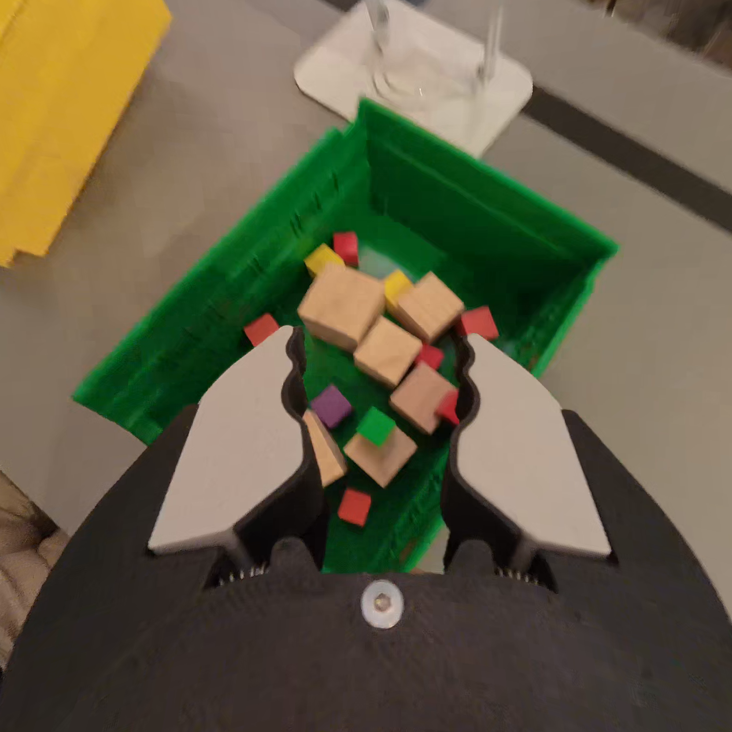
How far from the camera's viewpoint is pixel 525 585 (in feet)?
0.167

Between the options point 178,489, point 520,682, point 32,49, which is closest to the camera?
point 520,682

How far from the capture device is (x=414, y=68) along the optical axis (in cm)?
37.2

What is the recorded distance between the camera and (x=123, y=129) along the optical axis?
1.261ft

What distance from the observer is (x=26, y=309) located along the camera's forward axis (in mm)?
342

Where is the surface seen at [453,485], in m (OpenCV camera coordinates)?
(0.018, 0.024, 0.071)

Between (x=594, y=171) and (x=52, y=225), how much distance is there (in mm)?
528

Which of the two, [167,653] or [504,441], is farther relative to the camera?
[504,441]

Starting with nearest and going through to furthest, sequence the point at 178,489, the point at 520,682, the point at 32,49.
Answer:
the point at 520,682, the point at 178,489, the point at 32,49

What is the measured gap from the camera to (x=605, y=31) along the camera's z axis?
0.387 metres

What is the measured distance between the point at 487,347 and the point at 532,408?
30 millimetres

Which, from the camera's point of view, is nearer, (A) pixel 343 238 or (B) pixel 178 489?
(B) pixel 178 489

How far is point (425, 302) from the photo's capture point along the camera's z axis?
0.283m

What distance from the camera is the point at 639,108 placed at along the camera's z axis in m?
0.362

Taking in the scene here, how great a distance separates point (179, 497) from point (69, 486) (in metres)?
0.321

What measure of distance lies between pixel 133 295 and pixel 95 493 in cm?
17.3

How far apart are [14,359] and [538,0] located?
673mm

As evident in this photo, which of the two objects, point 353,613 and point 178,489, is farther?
point 178,489

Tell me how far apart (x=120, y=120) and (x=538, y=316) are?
0.471 m

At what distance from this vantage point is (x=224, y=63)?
1.313ft

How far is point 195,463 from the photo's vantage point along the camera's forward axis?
0.076 metres

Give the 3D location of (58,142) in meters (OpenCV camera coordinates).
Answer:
(-0.259, -0.191, 0.311)

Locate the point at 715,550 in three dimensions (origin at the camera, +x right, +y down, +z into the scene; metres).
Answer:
(0.274, 0.144, 0.266)
